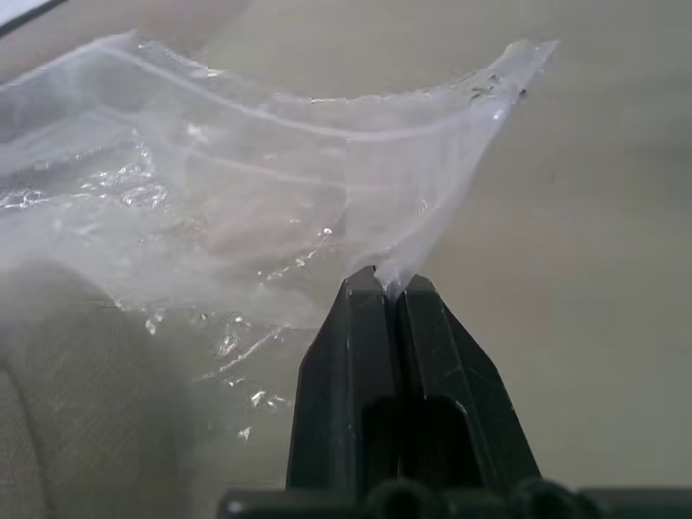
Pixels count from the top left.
In this image, the depth of the spot at (x=391, y=345) is roughly 3 in.
Of the spot at (x=214, y=30) and the spot at (x=308, y=380), the camera is closer to the spot at (x=308, y=380).
The camera sees the spot at (x=387, y=307) at a depth of 3 in.
The segment joining the spot at (x=214, y=30) and the spot at (x=491, y=413) has a length of 14 in.
The z-distance from the camera to the spot at (x=491, y=413) is 2 in.
The spot at (x=225, y=32) is at a depth of 13 in.
